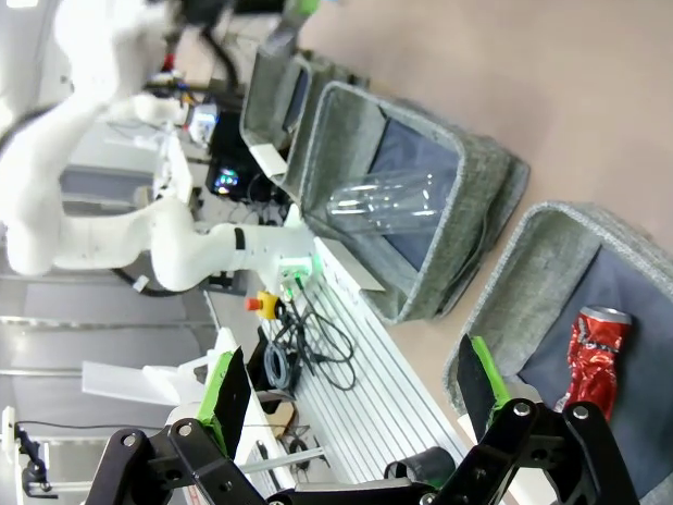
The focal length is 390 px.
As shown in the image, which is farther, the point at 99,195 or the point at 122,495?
the point at 99,195

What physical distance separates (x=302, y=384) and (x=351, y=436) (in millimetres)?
224

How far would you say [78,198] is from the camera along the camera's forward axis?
4.209 m

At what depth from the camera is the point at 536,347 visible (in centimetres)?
36.7

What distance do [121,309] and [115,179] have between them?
2285 mm

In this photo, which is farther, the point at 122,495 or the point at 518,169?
the point at 518,169

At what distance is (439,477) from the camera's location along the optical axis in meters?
0.577

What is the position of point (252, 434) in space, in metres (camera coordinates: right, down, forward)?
(-0.233, 0.503, 1.006)

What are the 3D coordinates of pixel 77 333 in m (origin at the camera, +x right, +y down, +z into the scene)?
(-2.169, 0.667, 2.793)

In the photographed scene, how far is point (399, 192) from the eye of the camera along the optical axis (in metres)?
0.556

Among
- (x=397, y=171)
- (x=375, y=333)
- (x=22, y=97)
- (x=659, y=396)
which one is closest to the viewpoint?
(x=659, y=396)

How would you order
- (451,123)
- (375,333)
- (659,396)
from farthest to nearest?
1. (375,333)
2. (451,123)
3. (659,396)

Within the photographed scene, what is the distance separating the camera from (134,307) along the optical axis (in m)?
3.342

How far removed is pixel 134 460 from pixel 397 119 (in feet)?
1.803

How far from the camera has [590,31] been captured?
0.316 metres

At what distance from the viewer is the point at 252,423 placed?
3.314ft

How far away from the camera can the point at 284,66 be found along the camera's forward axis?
78.0 centimetres

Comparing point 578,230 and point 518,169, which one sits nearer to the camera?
point 578,230

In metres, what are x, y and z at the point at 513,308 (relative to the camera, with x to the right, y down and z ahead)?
(0.173, 0.054, 0.360)

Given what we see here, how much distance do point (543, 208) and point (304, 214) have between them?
40.4 cm

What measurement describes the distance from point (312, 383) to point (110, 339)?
9.004 feet

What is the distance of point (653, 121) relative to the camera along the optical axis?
27.1 centimetres

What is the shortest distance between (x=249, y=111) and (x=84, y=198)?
454.2 centimetres
